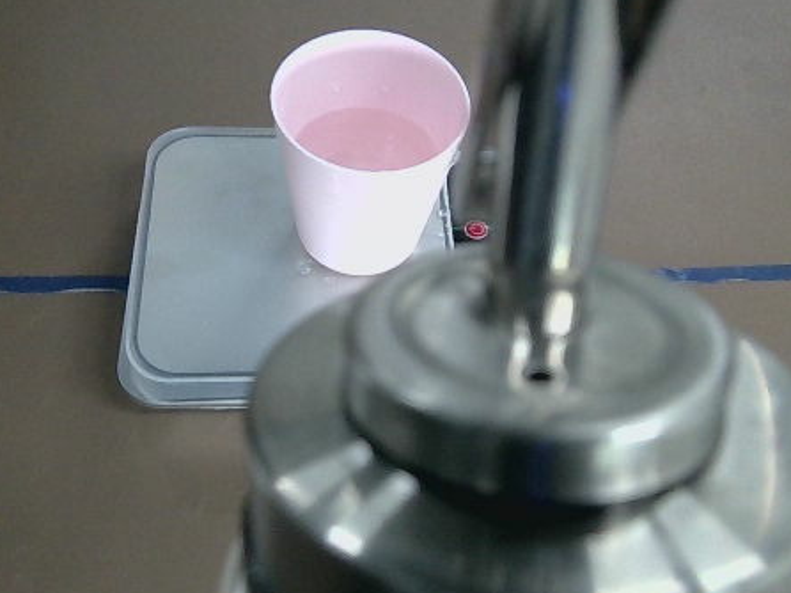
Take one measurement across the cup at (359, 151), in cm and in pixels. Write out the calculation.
Real size ~ 7.0 cm
Endpoints: (284, 167), (463, 131)
Apparent size = sqrt((463 - 284)**2 + (167 - 131)**2) = 183 px
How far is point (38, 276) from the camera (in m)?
0.41
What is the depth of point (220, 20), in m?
0.51
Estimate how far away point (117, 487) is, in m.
0.36
